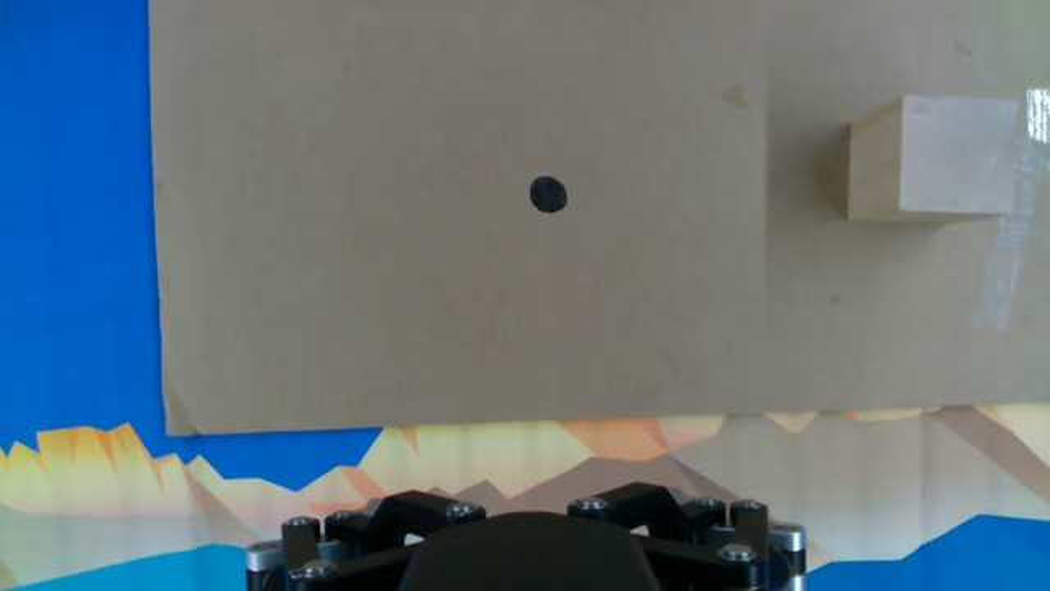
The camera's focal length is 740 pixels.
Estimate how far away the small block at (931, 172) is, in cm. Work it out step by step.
Real size ≈ 6.2 cm
Edge pixels: (930, 221), (933, 97)
Size in pixels = √((933 − 930)² + (221 − 97)²) = 124 px
Distance from the camera = focal length × real size / size in pixels = 740 × 6.2 / 124 = 37.0 cm
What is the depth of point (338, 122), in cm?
43.5
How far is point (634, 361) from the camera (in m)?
0.440
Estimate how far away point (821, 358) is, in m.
0.441
